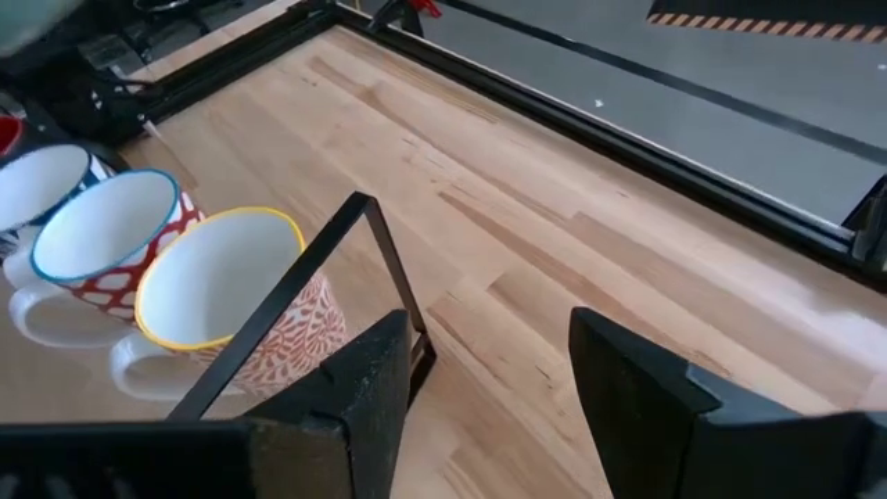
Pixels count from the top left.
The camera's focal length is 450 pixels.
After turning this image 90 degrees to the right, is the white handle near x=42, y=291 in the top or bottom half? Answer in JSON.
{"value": "top"}

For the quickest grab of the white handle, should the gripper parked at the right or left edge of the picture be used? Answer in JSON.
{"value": "left"}

